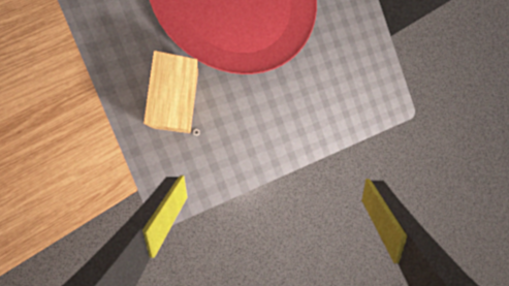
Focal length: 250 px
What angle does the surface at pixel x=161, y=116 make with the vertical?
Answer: 90°
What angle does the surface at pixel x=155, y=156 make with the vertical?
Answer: 90°
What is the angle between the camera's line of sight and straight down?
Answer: 12°
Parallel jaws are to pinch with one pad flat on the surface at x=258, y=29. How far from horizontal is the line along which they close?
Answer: 90°
